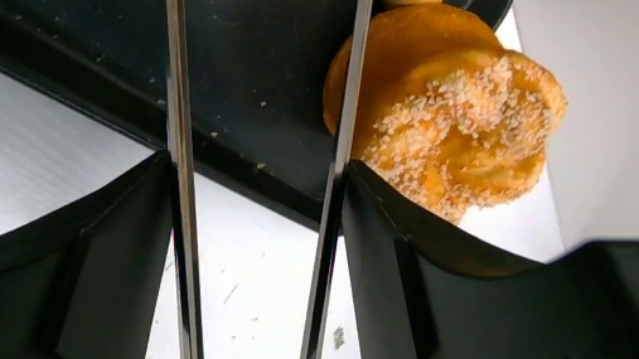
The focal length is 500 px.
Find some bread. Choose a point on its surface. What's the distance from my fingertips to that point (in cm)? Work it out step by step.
Where the fingertips would meet: pixel (255, 164), depth ≈ 14.9 cm
Bread: pixel (459, 111), depth ≈ 22.8 cm
Ahead = object depth - fingertip depth = 22.8 - 14.9 = 7.9 cm
Right of the fingertips ≈ 9.1 cm
Down from the fingertips ≈ -1.6 cm
Straight-line distance = √(ahead² + right² + down²) = √(7.9² + 9.1² + (-1.6)²) = 12.2 cm
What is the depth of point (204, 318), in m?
0.32
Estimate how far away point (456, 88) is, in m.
0.22
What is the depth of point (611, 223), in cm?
61.7
